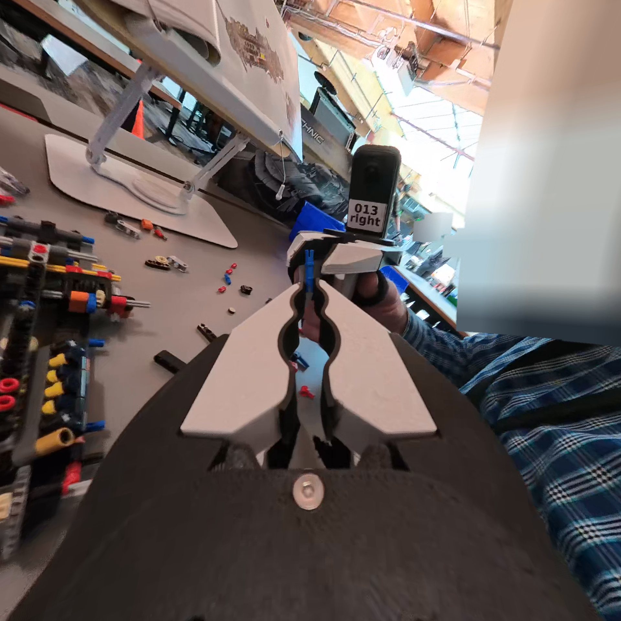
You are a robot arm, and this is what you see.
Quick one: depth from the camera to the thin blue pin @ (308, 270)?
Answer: Looks like 0.137 m.
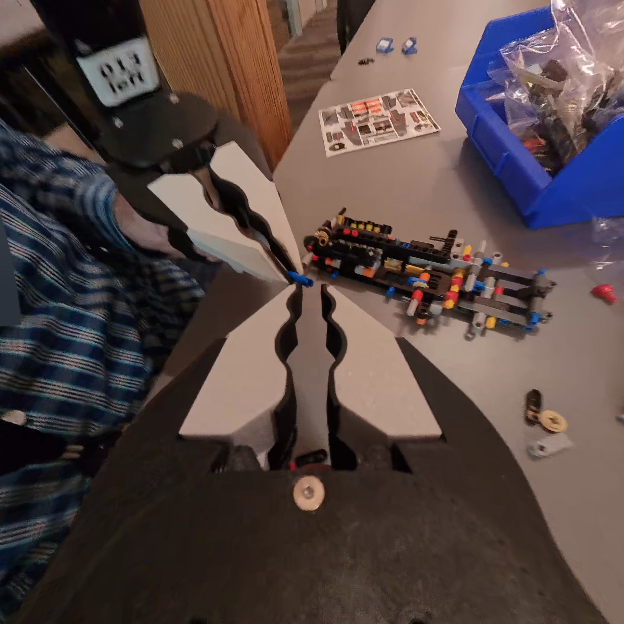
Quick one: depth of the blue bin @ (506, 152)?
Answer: Looks like 0.244 m.
